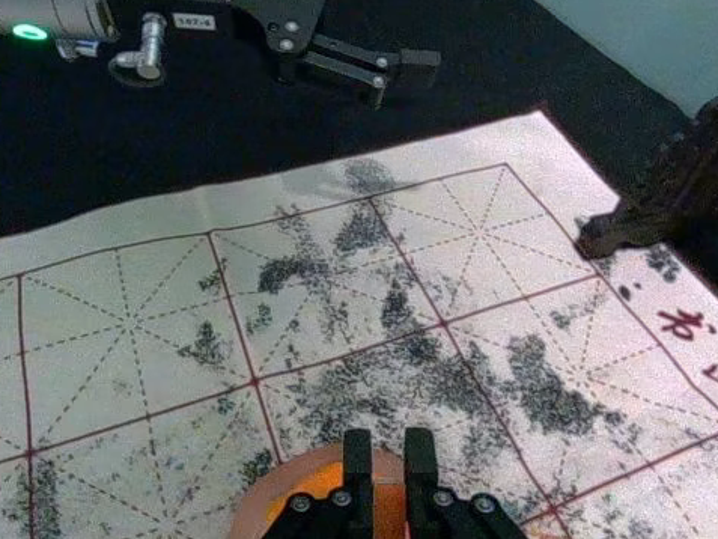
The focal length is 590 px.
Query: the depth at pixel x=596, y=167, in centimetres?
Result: 38.5 centimetres or so.
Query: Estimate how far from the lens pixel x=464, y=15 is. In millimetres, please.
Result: It's about 512 millimetres away.
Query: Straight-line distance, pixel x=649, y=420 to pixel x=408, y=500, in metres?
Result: Looks like 0.177 metres.
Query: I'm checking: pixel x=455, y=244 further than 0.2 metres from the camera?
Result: yes
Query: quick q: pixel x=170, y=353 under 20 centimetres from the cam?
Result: no
